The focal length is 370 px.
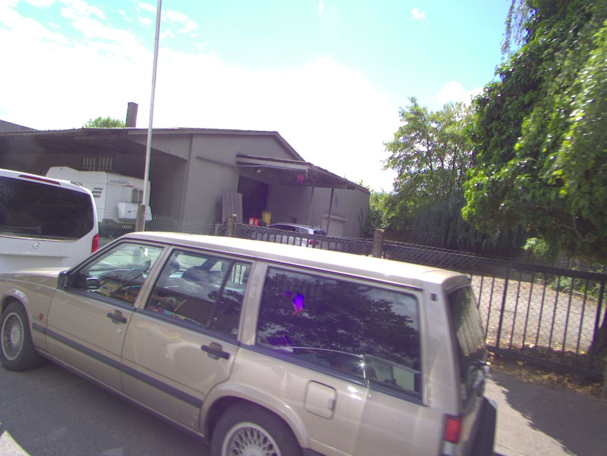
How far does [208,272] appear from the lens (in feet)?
9.43

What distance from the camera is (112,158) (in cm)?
2016

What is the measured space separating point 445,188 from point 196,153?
75.8 ft

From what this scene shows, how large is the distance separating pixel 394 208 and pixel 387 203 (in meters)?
0.80

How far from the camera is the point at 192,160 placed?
17301mm

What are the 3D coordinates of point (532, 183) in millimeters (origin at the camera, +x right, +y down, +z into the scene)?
(2516, -469, 4218)

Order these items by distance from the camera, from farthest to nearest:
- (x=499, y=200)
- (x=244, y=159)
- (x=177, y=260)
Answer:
(x=244, y=159) → (x=499, y=200) → (x=177, y=260)

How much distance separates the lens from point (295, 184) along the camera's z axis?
23068mm

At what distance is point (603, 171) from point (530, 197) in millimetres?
676

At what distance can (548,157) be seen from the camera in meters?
4.39

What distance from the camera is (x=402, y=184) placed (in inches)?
1473

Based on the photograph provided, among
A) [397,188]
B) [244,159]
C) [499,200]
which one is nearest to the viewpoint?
[499,200]

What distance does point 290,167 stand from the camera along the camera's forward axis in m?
18.1

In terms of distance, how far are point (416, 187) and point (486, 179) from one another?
2930cm

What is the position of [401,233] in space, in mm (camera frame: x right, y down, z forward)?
(9288, 539, 36104)

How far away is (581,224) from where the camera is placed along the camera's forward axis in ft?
17.4

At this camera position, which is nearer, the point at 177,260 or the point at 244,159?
the point at 177,260

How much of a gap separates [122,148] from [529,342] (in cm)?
1998

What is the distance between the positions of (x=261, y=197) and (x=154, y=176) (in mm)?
6341

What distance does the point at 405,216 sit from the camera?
33267 millimetres

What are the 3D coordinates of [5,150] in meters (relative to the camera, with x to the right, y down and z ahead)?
(-19.46, -4.86, 23.93)

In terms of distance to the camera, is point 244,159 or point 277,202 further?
point 277,202

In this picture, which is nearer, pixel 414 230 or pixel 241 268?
pixel 241 268
